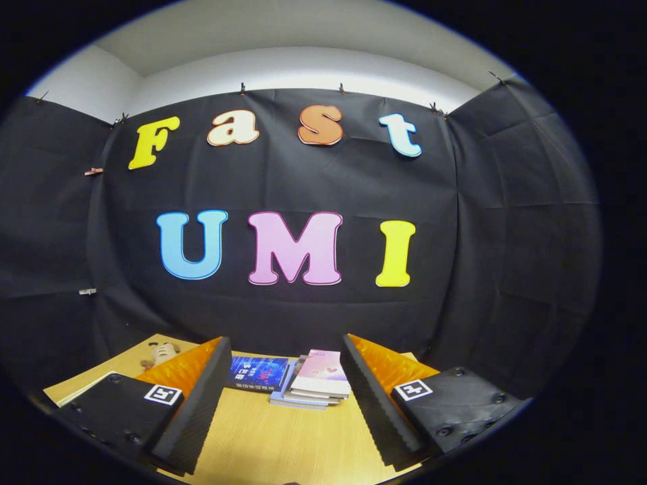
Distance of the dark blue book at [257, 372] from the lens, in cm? Somewhere near 56.5 cm.
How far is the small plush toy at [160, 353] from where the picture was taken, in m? I'd say 0.545 m.
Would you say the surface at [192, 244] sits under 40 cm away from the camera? No.
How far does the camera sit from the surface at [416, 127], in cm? 97.5 cm or so.
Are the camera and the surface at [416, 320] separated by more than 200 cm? No.
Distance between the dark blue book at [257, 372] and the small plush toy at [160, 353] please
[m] The distance is about 0.385 m.
